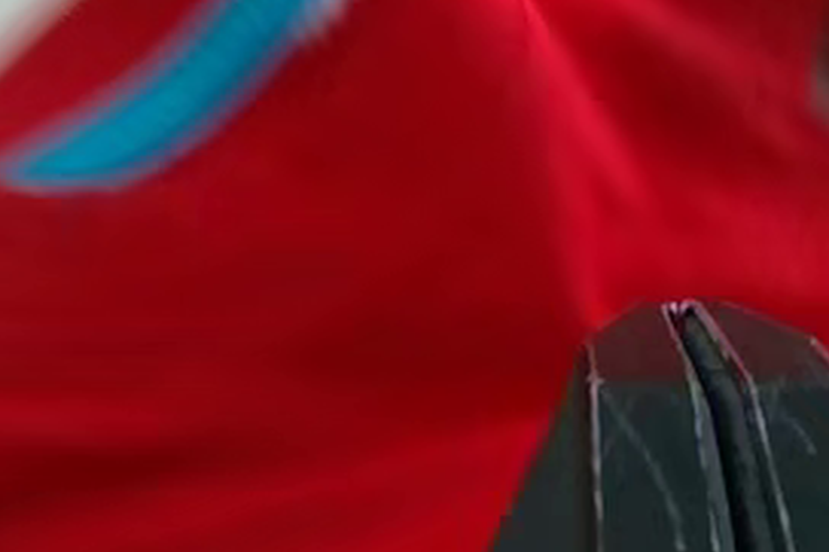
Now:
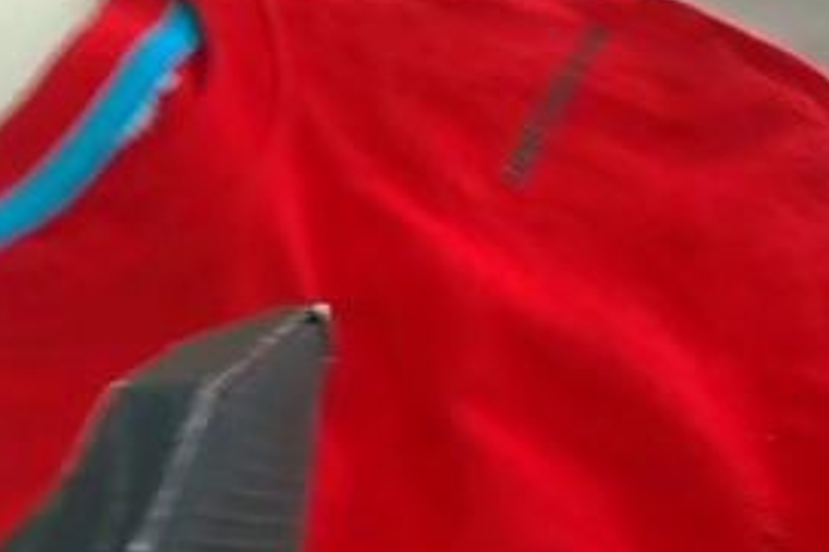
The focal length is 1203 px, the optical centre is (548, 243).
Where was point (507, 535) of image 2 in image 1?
out of view
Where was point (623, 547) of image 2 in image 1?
out of view
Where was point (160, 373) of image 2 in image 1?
on the gripper
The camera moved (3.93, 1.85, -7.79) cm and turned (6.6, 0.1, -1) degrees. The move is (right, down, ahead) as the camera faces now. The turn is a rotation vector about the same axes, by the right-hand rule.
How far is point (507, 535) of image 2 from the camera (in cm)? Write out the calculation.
Match in image 1: out of view, so can't triangulate
Depth by eye ~ 22.1 cm
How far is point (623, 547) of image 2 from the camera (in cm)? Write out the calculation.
Match in image 1: out of view, so can't triangulate
Depth by eye ~ 22.5 cm
